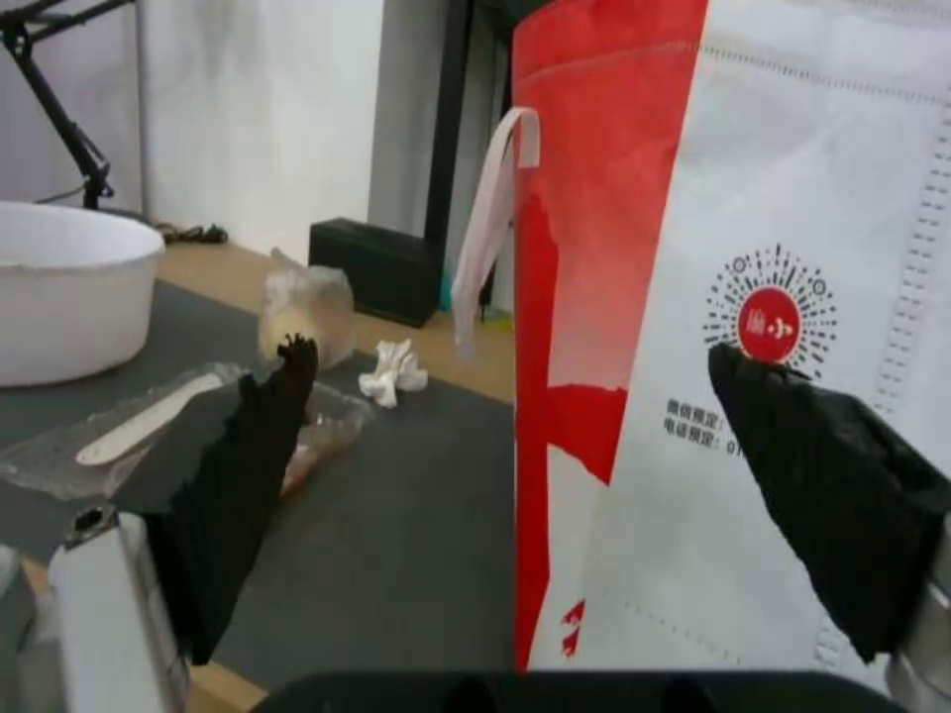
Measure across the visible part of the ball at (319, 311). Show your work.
Physical size ≈ 10.2 cm
Opposite edges: (261, 307), (353, 314)
Size in pixels = sqrt((353 - 261)^2 + (314 - 307)^2) = 92 px
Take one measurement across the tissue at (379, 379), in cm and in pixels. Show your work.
Physical size ≈ 7.6 cm
Opposite edges: (360, 392), (414, 357)
Size in pixels = sqrt((414 - 360)^2 + (392 - 357)^2) = 64 px
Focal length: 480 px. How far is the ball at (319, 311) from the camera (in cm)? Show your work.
Distance from the camera = focal length * physical size / size in pixels = 480 * 10.2 / 92 = 53.2 cm
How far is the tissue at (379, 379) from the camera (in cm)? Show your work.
Distance from the camera = focal length * physical size / size in pixels = 480 * 7.6 / 64 = 57.0 cm
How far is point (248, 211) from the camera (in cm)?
96.9
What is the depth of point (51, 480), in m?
0.343
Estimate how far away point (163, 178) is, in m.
1.020
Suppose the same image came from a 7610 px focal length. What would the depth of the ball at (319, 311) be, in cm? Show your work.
Distance from the camera = focal length * physical size / size in pixels = 7610 * 10.2 / 92 = 843.7 cm
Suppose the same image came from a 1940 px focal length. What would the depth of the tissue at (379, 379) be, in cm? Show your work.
Distance from the camera = focal length * physical size / size in pixels = 1940 * 7.6 / 64 = 230.4 cm
